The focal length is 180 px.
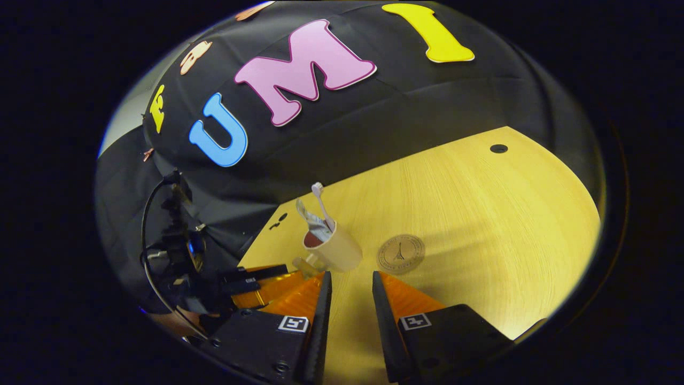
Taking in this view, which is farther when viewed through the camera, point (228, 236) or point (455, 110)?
point (228, 236)

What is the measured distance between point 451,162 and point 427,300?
15.79 inches

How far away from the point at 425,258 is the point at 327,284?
176 millimetres

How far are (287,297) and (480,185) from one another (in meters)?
0.37

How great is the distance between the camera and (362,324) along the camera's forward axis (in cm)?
18.9

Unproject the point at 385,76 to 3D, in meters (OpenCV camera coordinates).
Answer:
(0.108, -0.358, 0.333)

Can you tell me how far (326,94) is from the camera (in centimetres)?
39.6

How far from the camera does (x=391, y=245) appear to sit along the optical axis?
11.52 inches

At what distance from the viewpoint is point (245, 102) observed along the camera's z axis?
1.351 feet

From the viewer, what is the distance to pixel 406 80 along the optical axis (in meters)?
0.33

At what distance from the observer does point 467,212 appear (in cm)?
24.1

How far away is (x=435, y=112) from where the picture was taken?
37.7 cm

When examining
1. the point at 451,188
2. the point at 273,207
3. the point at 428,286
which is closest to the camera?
the point at 428,286

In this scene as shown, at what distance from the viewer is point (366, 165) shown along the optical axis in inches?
22.41

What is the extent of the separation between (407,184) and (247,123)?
556 mm

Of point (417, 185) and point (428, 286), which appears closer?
point (428, 286)

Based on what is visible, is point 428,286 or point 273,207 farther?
point 273,207

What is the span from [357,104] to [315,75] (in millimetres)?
156

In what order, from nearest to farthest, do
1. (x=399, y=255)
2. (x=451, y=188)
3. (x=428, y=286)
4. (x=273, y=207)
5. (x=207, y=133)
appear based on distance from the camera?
(x=428, y=286) → (x=399, y=255) → (x=451, y=188) → (x=207, y=133) → (x=273, y=207)

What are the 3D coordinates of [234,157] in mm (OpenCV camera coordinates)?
(-445, -186, 584)

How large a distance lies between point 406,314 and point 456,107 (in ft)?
1.76

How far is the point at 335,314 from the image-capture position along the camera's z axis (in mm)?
227

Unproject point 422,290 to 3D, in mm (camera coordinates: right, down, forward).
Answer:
(111, 147, 190)
